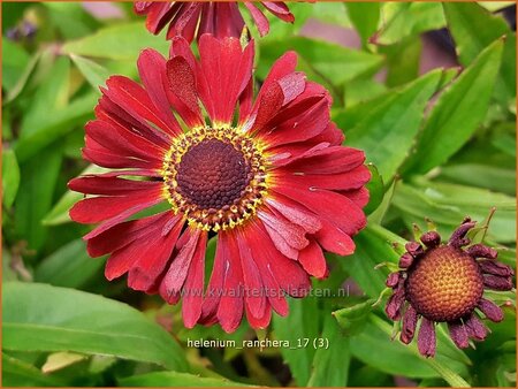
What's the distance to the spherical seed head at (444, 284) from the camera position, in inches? 7.5
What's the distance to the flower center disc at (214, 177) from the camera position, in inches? 8.0
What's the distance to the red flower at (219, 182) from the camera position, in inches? 8.1
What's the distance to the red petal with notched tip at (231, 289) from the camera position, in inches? 7.8
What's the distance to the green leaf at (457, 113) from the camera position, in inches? 9.7
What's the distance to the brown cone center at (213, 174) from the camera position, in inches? 8.0
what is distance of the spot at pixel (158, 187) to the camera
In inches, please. 8.3
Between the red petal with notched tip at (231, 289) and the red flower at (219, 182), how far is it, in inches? 0.8
